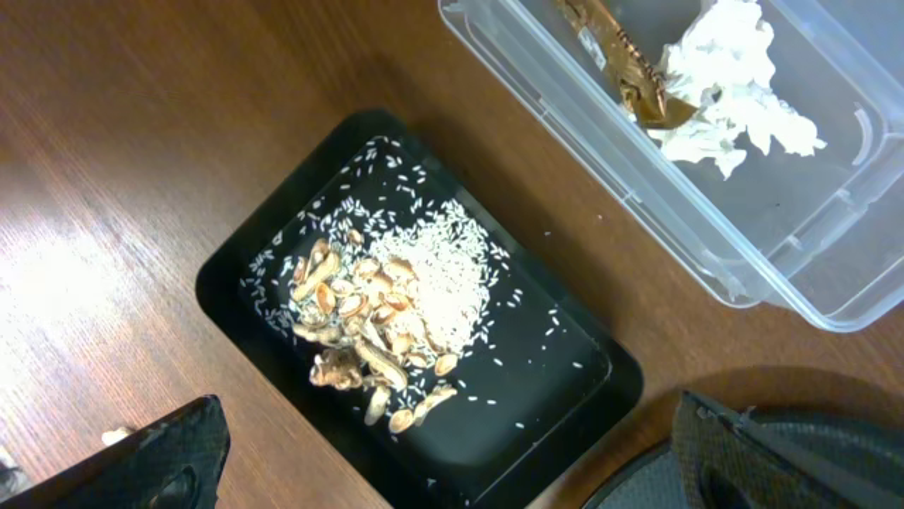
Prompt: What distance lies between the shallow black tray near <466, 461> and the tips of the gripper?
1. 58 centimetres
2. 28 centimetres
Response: 2

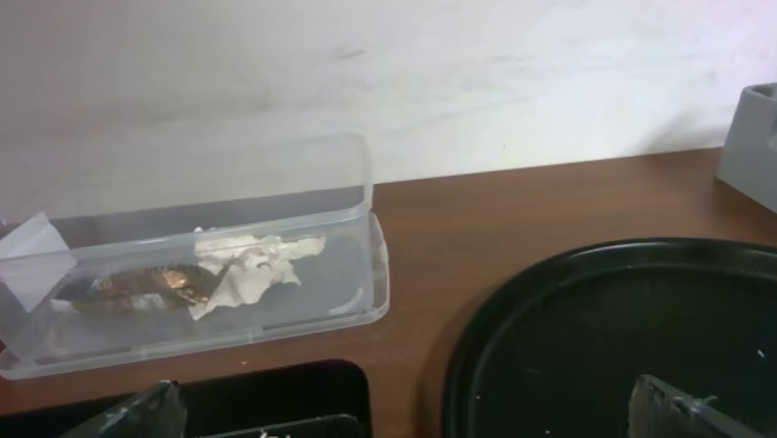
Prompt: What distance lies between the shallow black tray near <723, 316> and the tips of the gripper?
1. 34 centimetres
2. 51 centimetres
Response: 1

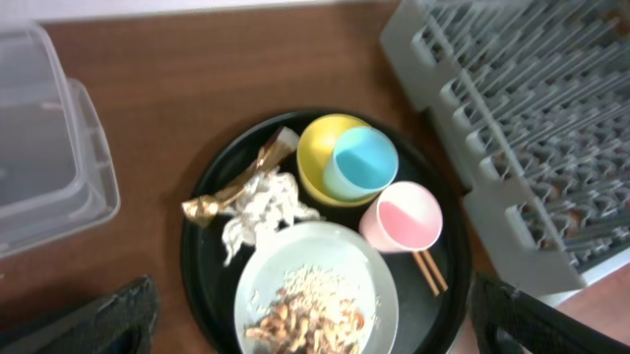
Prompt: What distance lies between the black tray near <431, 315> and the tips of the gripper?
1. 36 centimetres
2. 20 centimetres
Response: 1

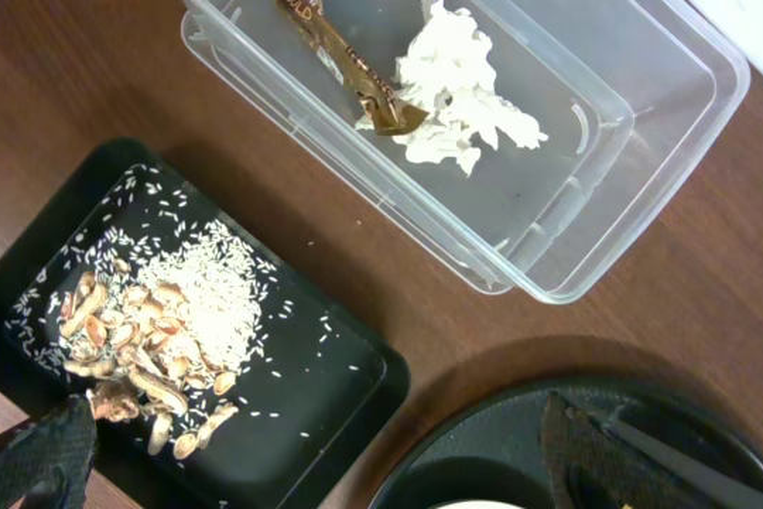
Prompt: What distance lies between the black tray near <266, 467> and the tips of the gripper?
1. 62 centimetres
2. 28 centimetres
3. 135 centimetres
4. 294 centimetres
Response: 2

